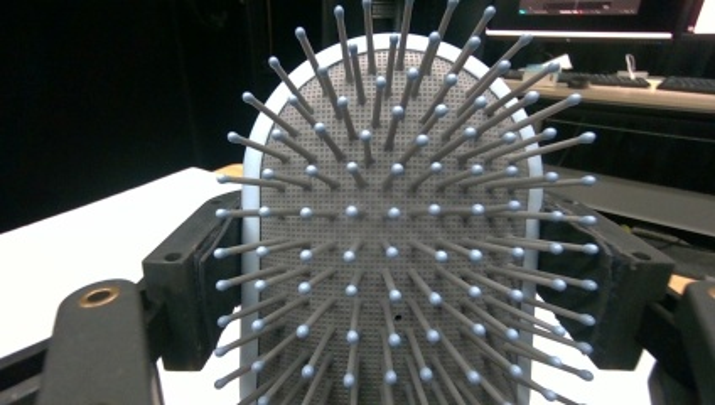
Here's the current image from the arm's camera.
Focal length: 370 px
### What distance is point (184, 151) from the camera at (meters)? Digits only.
1.40

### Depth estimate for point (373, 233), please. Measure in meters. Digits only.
0.08

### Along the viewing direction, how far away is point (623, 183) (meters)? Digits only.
1.43

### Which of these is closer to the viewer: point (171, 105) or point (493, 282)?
point (493, 282)

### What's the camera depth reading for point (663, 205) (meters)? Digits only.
1.40

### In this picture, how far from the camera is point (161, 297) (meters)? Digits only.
0.07

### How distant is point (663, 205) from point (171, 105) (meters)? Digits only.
1.88

